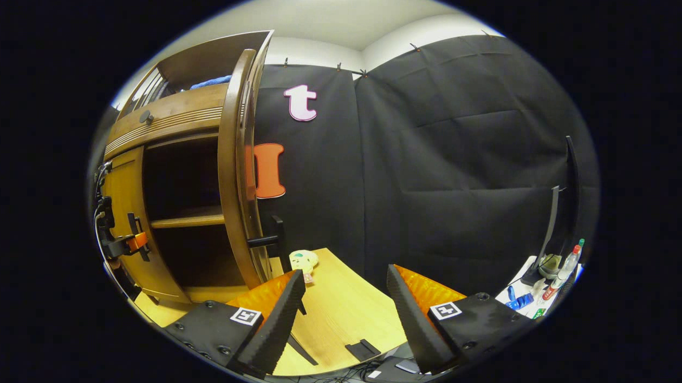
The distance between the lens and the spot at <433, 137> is 719 millimeters.
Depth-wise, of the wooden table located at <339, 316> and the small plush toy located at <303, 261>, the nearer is the wooden table.
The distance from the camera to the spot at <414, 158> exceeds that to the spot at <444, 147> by 142 millimeters.
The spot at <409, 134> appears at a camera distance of 833 millimeters.
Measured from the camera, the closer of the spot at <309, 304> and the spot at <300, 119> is the spot at <309, 304>.
